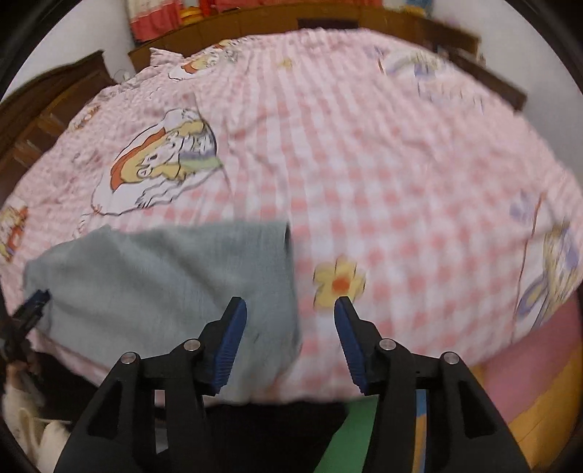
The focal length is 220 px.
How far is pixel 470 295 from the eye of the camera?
0.540 ft

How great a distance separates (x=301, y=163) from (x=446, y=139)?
23.8 centimetres

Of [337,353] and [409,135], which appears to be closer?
[337,353]

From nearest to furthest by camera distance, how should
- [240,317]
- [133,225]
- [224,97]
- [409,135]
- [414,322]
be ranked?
[240,317], [414,322], [133,225], [409,135], [224,97]

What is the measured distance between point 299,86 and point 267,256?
0.377 m

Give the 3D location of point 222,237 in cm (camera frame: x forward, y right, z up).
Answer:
(19.6, -6.3, 0.7)

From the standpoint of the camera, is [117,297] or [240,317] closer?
[240,317]

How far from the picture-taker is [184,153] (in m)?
0.310

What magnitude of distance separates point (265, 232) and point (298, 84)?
369 mm

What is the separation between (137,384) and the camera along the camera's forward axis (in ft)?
0.169

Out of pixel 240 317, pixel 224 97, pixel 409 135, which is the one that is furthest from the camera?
pixel 224 97

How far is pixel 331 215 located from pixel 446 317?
5.95 inches

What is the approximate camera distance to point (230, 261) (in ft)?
0.616

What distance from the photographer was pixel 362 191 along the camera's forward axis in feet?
0.774

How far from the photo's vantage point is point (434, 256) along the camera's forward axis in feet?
0.610

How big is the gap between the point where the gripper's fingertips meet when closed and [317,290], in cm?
6.2

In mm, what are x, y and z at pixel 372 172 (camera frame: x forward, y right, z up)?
(246, 97, 87)

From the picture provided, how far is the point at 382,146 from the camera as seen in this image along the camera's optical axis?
0.895ft

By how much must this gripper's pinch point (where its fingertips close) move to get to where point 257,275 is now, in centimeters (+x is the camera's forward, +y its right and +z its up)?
(5.1, -2.9, 1.2)

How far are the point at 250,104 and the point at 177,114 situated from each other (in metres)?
0.164

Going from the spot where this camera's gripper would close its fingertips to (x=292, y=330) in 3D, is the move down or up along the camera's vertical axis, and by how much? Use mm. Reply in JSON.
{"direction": "down", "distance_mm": 32}

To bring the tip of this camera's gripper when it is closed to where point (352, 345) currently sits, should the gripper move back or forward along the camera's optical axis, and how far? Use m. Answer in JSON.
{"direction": "back", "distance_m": 0.043}

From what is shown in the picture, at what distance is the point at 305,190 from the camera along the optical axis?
0.779ft

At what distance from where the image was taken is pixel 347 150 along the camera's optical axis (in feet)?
0.875

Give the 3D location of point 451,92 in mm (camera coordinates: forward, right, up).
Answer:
(268, 304, 292)

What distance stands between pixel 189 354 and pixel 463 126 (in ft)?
1.418

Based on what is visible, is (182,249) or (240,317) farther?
(182,249)
